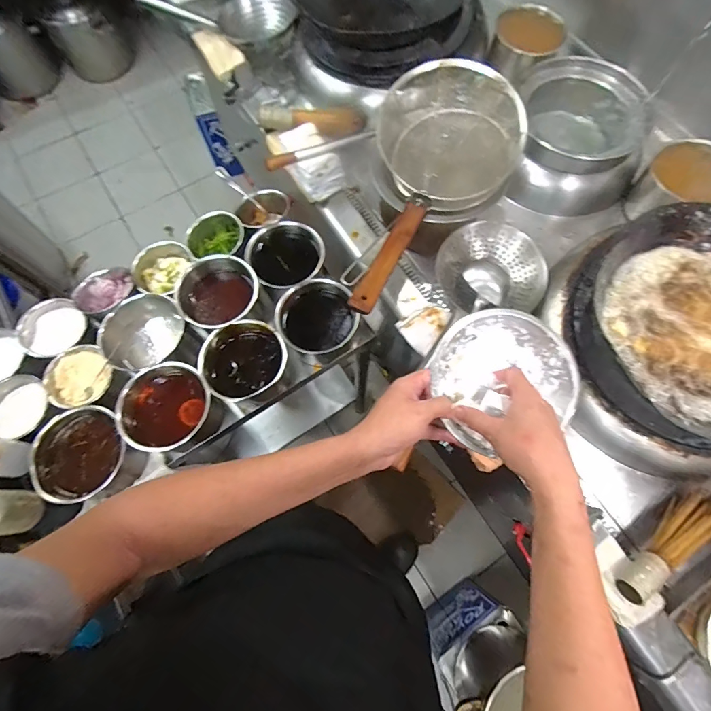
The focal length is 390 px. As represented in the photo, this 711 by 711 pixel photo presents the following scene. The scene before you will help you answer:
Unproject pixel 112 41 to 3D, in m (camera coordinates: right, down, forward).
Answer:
(-1.207, -1.558, 1.938)

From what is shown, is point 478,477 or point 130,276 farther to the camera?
point 478,477

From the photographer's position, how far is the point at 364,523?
1.411 m

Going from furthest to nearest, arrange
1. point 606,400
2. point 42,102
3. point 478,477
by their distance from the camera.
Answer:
1. point 42,102
2. point 478,477
3. point 606,400

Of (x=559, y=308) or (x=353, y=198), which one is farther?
(x=353, y=198)

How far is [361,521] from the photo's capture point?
141.2 centimetres

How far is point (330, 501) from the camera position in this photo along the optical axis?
1422 millimetres

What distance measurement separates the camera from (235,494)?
37.4 cm

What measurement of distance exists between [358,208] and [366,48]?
0.436m

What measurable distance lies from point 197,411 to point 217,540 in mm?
367

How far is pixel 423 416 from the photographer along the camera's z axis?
1.328 ft

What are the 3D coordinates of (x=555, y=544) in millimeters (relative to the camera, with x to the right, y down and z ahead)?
(171, 162, 334)

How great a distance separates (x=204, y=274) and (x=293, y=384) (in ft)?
0.935

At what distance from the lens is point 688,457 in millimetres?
711

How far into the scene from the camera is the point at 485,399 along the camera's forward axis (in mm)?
468

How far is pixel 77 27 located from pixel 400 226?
233.6 centimetres

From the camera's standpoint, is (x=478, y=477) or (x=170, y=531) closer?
(x=170, y=531)

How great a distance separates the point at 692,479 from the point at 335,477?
75.7 cm

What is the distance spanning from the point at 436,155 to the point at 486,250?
0.229m

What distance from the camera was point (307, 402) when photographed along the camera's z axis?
1.311m

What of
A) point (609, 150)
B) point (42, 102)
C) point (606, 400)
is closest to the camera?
point (606, 400)

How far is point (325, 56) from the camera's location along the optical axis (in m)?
1.065

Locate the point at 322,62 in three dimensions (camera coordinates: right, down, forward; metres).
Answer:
(-0.091, -0.808, 1.075)
